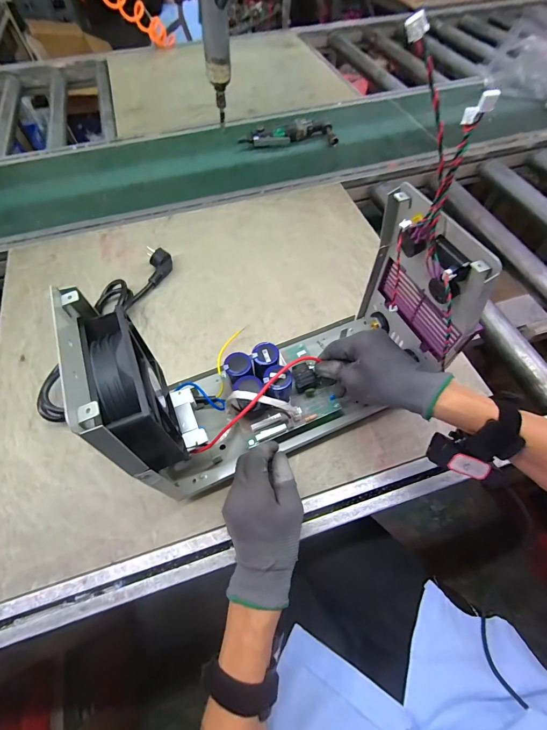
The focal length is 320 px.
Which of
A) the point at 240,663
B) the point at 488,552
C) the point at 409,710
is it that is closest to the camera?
the point at 240,663

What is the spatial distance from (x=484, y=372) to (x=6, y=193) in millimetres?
1078

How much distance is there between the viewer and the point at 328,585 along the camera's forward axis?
0.450 m

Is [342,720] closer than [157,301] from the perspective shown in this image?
Yes

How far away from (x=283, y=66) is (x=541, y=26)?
2.472 ft

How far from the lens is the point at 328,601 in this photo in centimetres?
43.8

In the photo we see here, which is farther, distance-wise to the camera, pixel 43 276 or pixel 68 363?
pixel 43 276

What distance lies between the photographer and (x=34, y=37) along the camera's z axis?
1.814 m

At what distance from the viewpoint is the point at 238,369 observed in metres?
0.392

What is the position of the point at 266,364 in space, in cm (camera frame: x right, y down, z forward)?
(-0.9, -0.1, 39.5)

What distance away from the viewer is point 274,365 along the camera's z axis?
15.56 inches

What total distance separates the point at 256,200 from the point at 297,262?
0.666ft

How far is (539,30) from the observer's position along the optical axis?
0.931 m

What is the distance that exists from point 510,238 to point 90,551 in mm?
893

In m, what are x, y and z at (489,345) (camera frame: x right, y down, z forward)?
(0.379, -0.033, 0.565)

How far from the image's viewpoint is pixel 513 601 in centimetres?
96.1

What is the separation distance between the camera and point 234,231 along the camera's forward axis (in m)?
0.657

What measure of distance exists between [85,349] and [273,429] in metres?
0.229

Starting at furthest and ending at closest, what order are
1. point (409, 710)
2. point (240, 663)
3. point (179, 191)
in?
point (179, 191), point (409, 710), point (240, 663)

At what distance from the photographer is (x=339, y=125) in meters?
0.873

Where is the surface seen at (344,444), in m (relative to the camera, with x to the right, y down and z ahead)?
(0.094, 0.106, 0.431)

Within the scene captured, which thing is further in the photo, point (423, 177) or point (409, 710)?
point (423, 177)

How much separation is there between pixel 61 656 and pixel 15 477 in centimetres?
47.3
